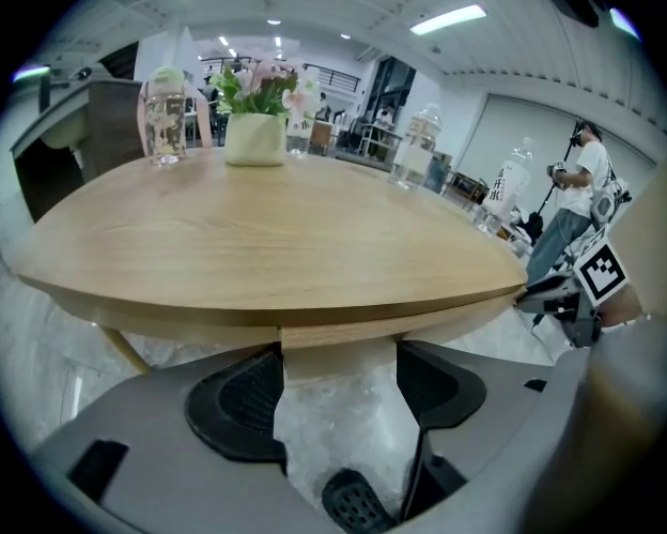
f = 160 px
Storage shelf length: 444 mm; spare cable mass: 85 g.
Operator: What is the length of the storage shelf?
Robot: The storage shelf is 444 mm long.
Operator: Camera-wise, point (296, 413) or point (391, 134), which is closer?
Robot: Point (296, 413).
Operator: What is the distance between the camera and the flower pot located at (256, 136) in inches?
Robot: 6.9 in.
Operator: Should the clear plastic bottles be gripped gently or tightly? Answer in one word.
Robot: Gently
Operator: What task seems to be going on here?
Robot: Reaching toward items on a table
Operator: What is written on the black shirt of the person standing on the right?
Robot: The person standing on the right is wearing a white shirt, not a black one.
